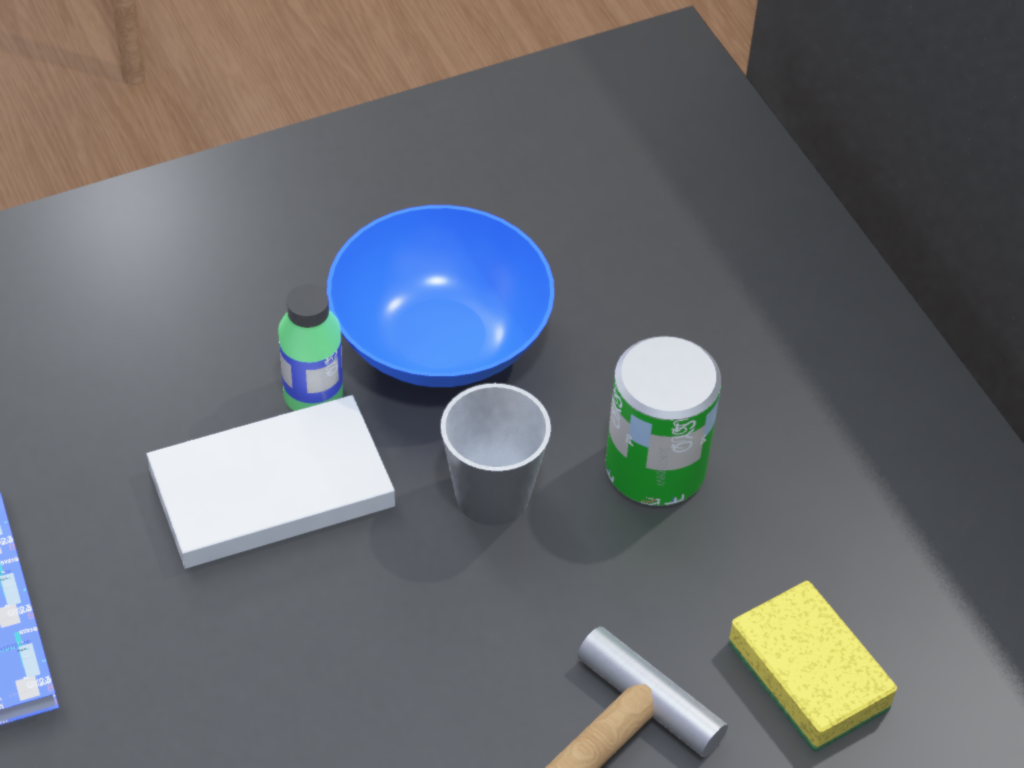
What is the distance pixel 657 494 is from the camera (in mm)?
1564

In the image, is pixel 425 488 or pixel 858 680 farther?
pixel 425 488

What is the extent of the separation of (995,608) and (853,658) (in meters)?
0.130

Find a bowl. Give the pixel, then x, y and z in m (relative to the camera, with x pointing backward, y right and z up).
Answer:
(440, 294), at (-1.693, -0.055, 0.069)

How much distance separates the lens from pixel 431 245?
1693 mm

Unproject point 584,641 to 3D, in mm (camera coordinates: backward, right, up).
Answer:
(-1478, 49, -174)

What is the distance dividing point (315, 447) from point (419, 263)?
0.639ft

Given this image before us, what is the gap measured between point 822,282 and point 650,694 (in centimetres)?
42.0

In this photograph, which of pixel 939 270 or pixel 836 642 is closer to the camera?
pixel 836 642

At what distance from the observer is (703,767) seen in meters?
1.448

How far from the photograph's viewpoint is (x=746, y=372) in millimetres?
1660

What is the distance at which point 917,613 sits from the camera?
60.19 inches

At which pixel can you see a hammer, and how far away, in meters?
[636, 706], 1.446 meters

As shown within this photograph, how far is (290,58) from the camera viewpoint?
8.958ft

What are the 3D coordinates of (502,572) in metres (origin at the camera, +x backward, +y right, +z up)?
(-1.539, -0.007, -0.133)

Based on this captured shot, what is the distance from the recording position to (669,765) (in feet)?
4.750

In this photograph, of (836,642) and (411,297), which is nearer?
(836,642)

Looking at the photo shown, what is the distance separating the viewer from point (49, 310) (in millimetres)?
1677

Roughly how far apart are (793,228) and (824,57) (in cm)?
21.0
